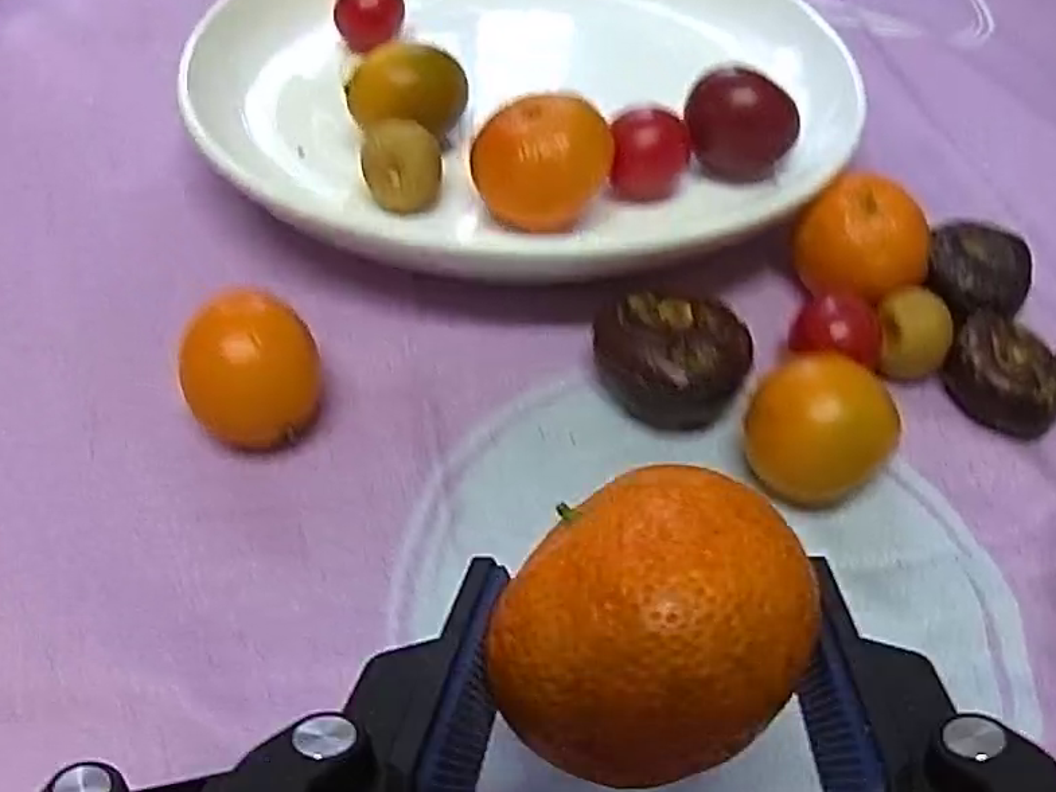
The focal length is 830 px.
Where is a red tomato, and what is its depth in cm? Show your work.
Pixel: (834, 328)
Edges: (794, 318), (881, 338)
Apparent size = √((881 − 794)² + (338 − 318)²) = 89 px
Real size ≈ 2.6 cm
Depth = focal length × real size / apparent size = 830 × 2.6 / 89 = 24.2 cm
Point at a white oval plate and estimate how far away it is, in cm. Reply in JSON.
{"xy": [767, 32], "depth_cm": 33.8}
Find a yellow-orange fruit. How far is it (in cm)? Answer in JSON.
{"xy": [821, 429], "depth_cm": 19.7}
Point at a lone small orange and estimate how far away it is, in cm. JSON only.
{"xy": [249, 369], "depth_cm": 18.3}
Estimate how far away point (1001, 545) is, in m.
0.214
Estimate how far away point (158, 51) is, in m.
0.301
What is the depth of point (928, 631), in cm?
19.5
